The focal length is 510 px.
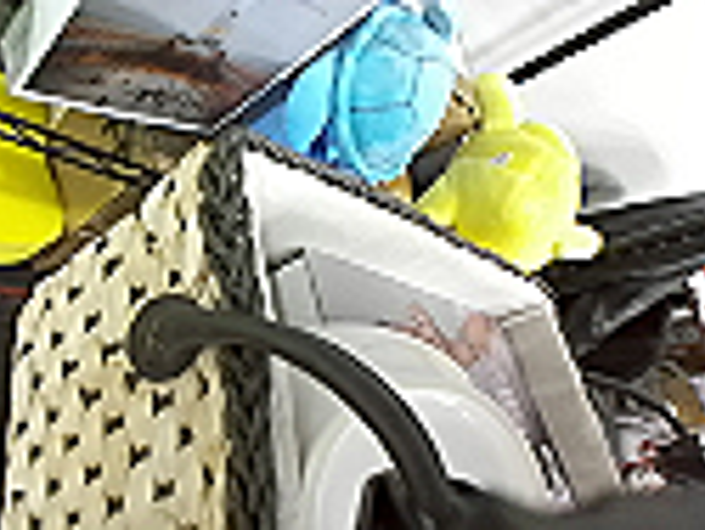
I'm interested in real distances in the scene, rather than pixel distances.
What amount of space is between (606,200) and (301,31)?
1.208 metres

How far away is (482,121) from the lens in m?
0.662

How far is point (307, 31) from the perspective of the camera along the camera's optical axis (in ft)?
1.188

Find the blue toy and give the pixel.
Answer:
[375,87]

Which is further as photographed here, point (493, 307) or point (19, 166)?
point (19, 166)

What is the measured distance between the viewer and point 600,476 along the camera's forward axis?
1.272ft

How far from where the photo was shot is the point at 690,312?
5.520ft

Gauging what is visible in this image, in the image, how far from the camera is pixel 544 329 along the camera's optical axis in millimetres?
429

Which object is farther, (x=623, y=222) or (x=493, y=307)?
(x=623, y=222)

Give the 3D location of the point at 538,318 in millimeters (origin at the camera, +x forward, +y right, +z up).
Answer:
(432, 154, -45)

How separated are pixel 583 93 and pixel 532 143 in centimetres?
47.4

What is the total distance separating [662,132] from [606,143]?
0.106m

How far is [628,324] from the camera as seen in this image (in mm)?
1069

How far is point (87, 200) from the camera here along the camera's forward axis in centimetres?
54.8

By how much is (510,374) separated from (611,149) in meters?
0.928

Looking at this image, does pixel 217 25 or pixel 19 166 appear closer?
pixel 217 25

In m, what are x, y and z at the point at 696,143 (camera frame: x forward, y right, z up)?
(1.154, 0.742, 0.262)

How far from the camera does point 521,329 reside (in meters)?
0.435

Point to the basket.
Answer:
(115,425)
